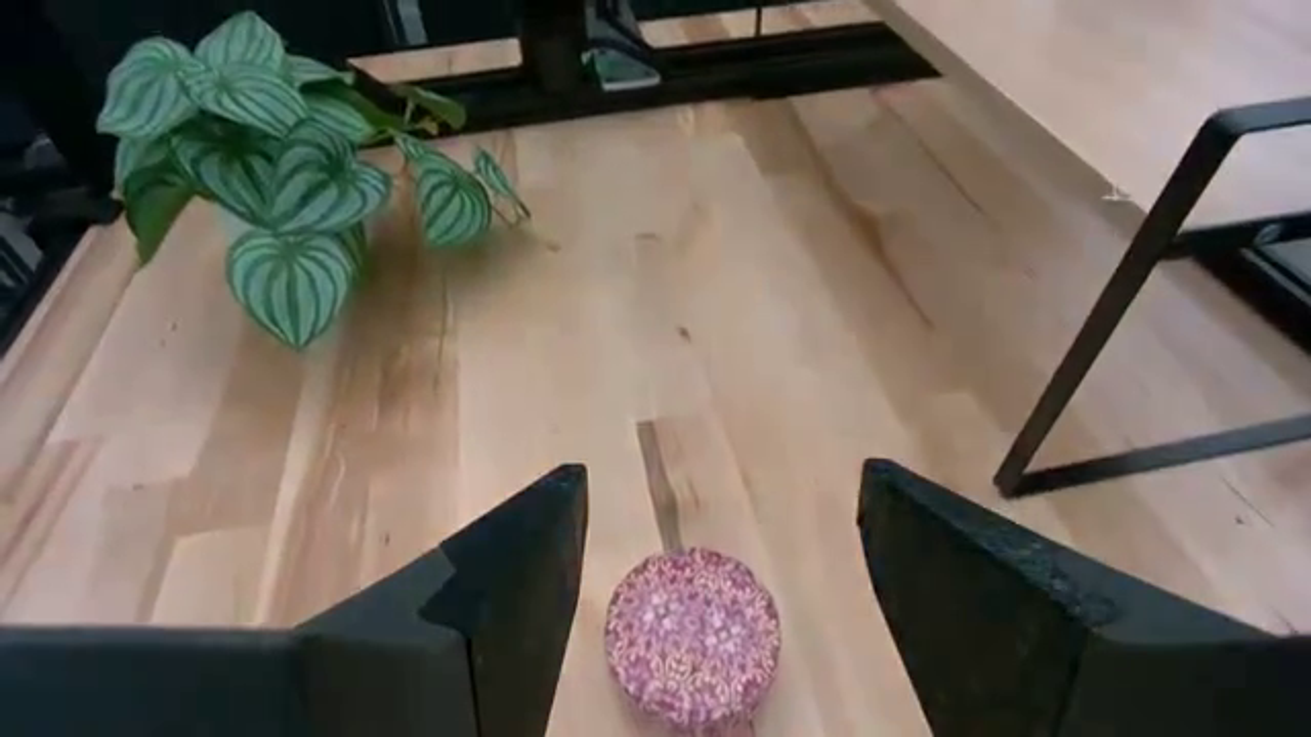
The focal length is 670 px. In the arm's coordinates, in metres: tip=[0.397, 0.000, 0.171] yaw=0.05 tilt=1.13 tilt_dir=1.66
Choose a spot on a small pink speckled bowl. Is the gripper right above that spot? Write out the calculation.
Small pink speckled bowl: pixel (693, 635)
Spot straight below the gripper: below the picture
Offset right in the picture ~ -0.008 m
Offset up in the picture ~ 0.031 m
Picture right, in the arm's axes = (cos(yaw), sin(yaw)) = (cos(0.05), sin(0.05)) = (0.999, 0.050)
Picture up, in the arm's axes = (-sin(yaw), cos(yaw)) = (-0.050, 0.999)
Move = offset right * picture right + offset up * picture up = -0.008 * (0.999, 0.050) + 0.031 * (-0.050, 0.999) = (-0.010, 0.031) m
Goal = tip + move = (0.397, 0.000) + (-0.010, 0.031) = (0.387, 0.031) m
Length of the move = sqrt((-0.010)**2 + 0.031**2) = 0.033 m
Lined up (within 0.02 m)? 0.033 >= 0.02, so no
